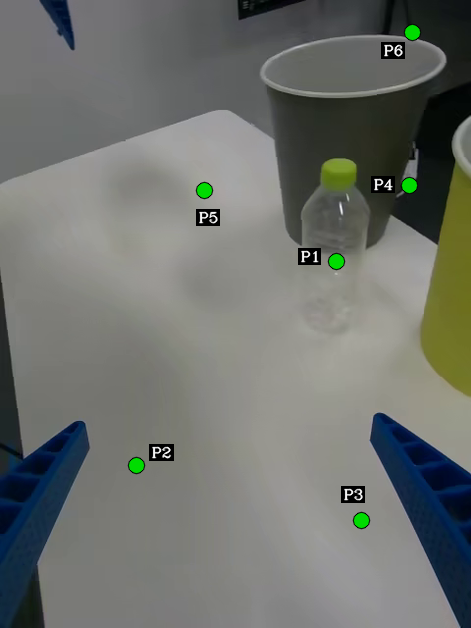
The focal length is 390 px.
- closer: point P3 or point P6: point P3
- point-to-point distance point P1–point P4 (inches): 71.7
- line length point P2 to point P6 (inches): 104.2
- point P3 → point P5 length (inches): 23.9
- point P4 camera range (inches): 75.5
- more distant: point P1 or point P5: point P5
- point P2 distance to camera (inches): 15.4
